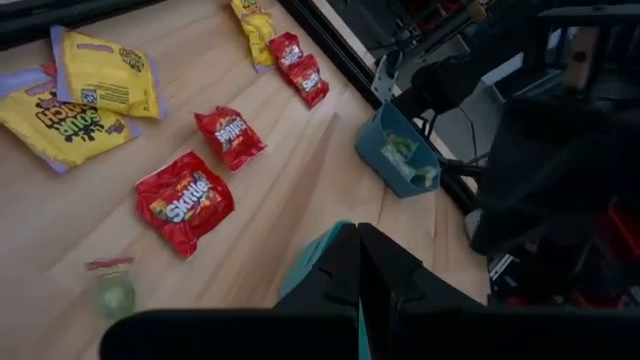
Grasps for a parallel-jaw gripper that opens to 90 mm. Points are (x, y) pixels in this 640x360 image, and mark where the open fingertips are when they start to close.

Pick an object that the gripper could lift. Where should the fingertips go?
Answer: [[202, 106], [255, 168]]

